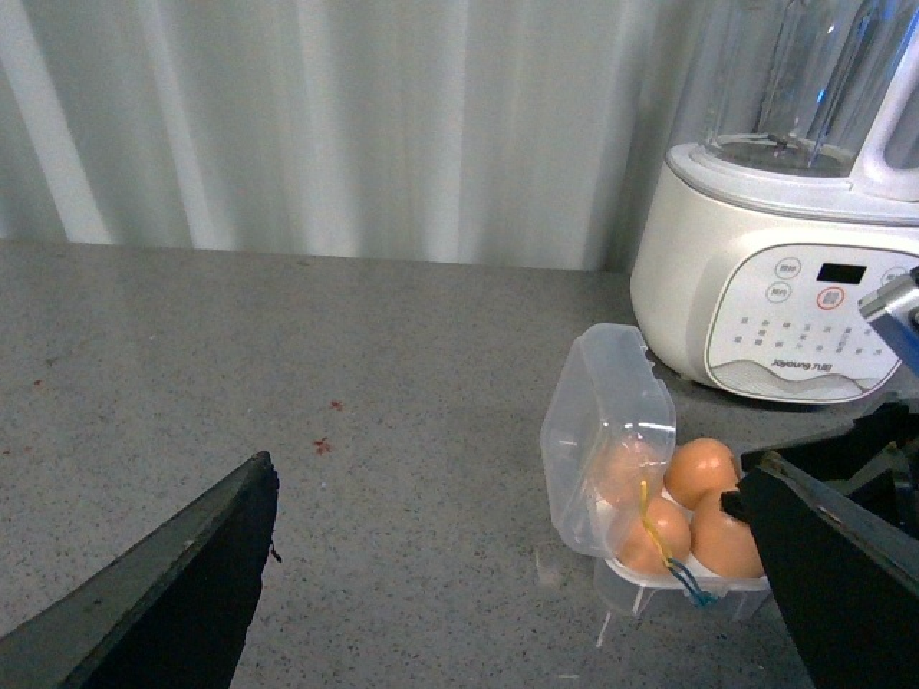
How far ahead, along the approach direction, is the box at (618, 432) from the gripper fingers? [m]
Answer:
around 0.127 m
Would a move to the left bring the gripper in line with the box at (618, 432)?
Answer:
no
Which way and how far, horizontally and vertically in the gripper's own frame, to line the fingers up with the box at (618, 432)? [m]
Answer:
right 0.063 m, down 0.090 m
